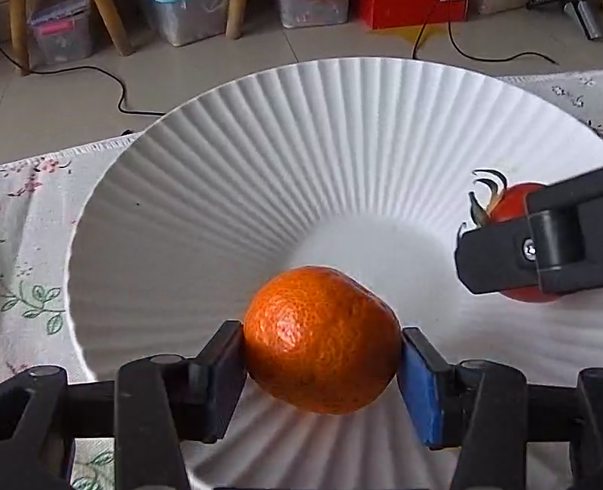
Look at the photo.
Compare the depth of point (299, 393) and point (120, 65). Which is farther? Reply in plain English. Of point (299, 393) and point (120, 65), the camera is farther from point (120, 65).
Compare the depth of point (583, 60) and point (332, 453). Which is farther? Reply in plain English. Of point (583, 60) and point (332, 453), the camera is farther from point (583, 60).
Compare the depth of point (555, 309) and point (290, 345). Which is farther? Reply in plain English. Of point (555, 309) and point (290, 345), the camera is farther from point (555, 309).
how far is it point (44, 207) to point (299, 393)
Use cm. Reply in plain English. From point (44, 207) to point (299, 393) it is 18.2 cm.
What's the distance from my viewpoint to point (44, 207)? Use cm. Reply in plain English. Along the camera's viewing axis, point (44, 207) is 25.4 cm out.
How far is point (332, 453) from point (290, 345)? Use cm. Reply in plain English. The distance from point (332, 453) to point (290, 345) is 3.6 cm.
